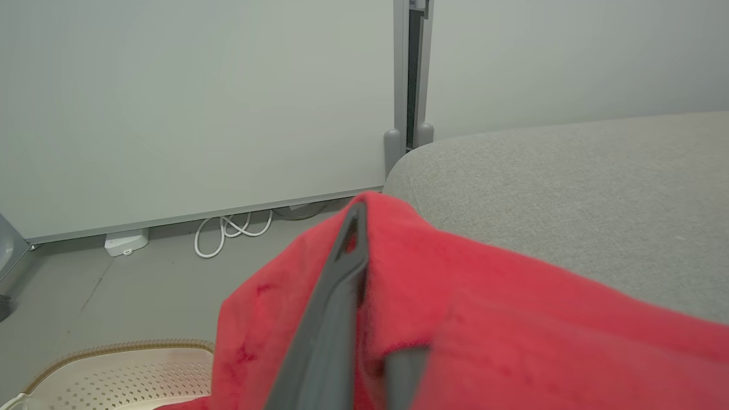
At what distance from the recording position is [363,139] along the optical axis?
2.443ft

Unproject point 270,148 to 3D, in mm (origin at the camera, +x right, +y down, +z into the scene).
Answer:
(-212, -128, 720)

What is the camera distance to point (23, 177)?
671 mm

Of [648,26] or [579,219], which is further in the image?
[648,26]

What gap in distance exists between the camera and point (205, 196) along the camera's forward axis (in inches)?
30.48

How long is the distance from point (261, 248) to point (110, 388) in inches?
15.17

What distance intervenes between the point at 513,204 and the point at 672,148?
0.261m

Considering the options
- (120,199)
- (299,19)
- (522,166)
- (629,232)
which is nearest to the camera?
(629,232)

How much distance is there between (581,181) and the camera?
1.140ft

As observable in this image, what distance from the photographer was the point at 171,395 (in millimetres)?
520

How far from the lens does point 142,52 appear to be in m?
0.558

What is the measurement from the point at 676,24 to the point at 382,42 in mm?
679

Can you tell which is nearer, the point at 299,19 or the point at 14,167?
the point at 299,19

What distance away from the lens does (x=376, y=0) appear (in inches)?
22.20

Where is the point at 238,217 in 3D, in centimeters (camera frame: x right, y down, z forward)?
(-35.0, 3.3, 89.8)

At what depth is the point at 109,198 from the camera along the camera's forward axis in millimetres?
737

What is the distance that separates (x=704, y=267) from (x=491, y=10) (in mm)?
564
